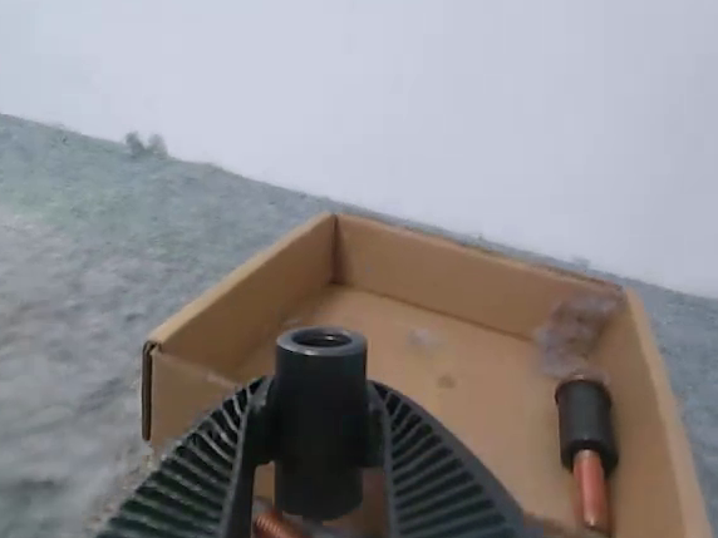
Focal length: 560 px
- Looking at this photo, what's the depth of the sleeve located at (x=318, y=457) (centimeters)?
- 11.3 cm
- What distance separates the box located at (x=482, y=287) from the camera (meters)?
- 0.315 m
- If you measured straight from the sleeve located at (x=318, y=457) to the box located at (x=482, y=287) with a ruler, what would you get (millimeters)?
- 217 mm
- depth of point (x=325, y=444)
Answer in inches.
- 4.4 in
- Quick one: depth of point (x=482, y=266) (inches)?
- 12.2 in
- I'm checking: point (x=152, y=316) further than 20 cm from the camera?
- yes
